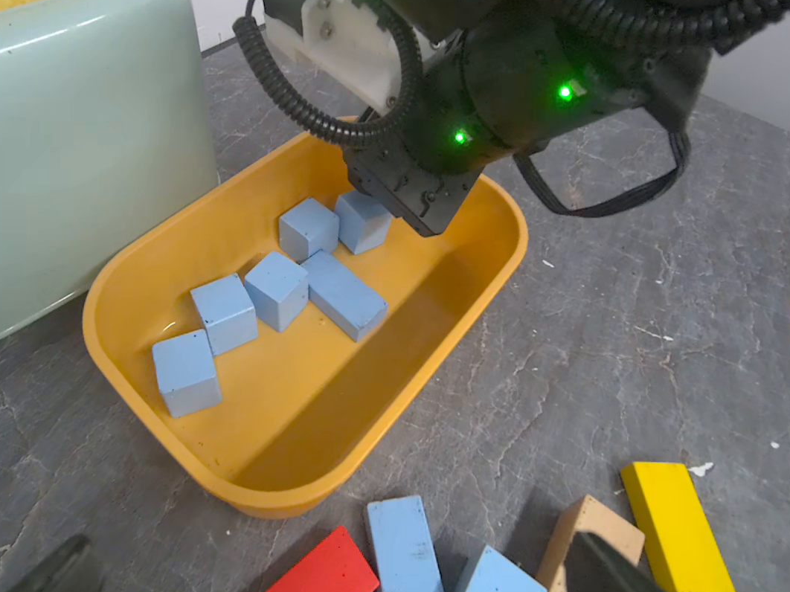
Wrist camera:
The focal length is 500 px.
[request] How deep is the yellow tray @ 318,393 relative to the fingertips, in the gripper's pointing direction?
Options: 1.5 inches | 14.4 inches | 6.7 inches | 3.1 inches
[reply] 6.7 inches
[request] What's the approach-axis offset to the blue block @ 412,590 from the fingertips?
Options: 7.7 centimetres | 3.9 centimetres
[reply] 7.7 centimetres
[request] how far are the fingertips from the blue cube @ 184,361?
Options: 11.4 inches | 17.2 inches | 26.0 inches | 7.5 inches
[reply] 7.5 inches
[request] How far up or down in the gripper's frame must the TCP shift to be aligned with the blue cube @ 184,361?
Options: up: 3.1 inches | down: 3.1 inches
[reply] down: 3.1 inches
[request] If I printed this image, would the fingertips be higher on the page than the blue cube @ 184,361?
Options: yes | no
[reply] no
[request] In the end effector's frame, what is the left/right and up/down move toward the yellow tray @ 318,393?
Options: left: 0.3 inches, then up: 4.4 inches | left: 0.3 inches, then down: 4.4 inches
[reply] left: 0.3 inches, then down: 4.4 inches
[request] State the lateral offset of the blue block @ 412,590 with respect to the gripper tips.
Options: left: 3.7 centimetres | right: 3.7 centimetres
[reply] right: 3.7 centimetres
